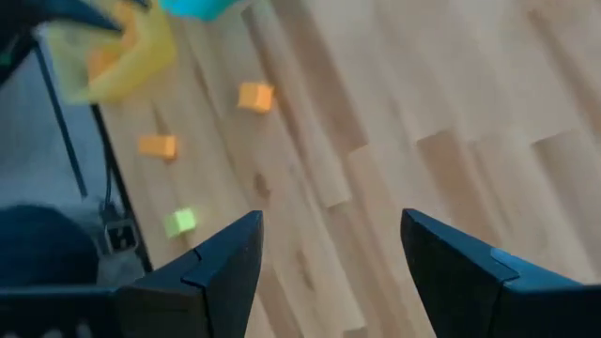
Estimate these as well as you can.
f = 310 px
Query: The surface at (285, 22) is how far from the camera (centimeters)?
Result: 37.7 centimeters.
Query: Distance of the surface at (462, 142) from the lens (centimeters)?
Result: 30.4 centimeters.
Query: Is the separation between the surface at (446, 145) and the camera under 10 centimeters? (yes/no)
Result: No.
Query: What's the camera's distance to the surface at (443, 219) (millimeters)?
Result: 316 millimeters.
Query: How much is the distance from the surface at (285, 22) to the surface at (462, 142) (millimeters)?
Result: 251 millimeters.
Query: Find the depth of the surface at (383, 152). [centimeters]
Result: 33.7 centimeters.
